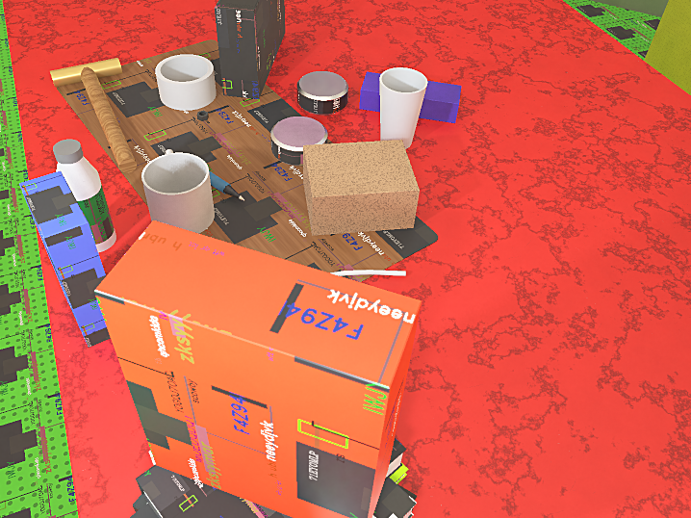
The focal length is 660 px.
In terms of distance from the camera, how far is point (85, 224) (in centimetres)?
63.3

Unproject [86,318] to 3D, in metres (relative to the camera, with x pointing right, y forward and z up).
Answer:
(-0.279, 0.714, -0.064)

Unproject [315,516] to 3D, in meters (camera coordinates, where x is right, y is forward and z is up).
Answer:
(-0.023, 0.510, -0.198)

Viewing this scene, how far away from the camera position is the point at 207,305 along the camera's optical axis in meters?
0.384

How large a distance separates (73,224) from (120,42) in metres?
0.691

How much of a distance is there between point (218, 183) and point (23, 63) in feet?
1.620

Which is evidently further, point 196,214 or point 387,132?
point 387,132

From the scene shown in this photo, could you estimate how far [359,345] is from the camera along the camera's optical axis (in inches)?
14.55

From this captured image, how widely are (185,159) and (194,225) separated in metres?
0.091

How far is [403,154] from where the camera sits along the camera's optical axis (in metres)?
0.897

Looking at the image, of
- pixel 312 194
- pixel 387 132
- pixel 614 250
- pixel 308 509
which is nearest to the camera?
pixel 308 509

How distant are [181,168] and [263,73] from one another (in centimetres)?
29.7

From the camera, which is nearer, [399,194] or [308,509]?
[308,509]

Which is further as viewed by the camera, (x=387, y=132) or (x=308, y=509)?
(x=387, y=132)

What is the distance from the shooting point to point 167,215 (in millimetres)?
839

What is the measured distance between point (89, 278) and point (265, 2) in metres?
0.580

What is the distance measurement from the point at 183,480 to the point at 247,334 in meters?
0.236

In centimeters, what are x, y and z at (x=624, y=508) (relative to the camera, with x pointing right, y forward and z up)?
(27.2, 64.5, -24.4)

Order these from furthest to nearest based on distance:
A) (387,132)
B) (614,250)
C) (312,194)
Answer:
1. (387,132)
2. (614,250)
3. (312,194)

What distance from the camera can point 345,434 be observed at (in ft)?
1.322

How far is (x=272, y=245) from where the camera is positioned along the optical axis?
2.842ft

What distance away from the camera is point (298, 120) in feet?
3.275

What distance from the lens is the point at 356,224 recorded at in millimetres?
878
